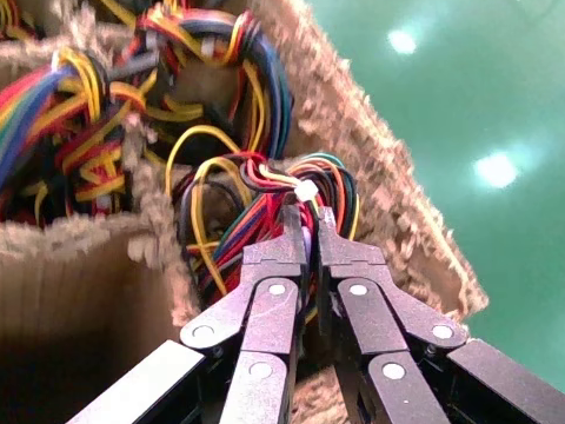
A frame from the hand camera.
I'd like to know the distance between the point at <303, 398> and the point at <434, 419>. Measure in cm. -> around 9.4 centimetres
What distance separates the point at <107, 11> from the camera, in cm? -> around 24.1 centimetres
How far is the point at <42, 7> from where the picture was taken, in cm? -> around 25.7 centimetres
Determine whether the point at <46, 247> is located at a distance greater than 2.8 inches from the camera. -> yes
